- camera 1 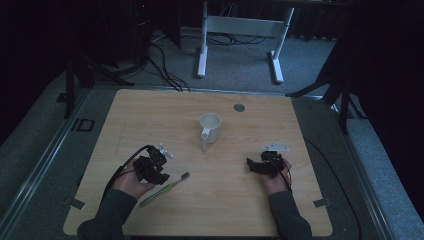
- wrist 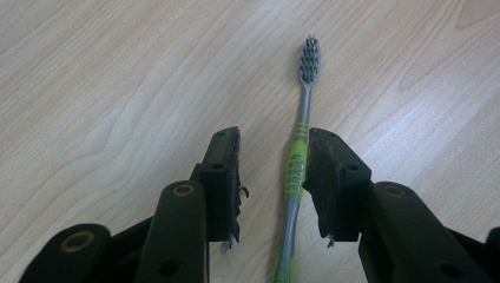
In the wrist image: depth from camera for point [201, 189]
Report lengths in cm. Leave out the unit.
7.4
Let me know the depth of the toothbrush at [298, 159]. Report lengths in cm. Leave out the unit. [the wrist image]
15.9
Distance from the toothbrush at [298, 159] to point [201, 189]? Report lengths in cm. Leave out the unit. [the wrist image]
9.6
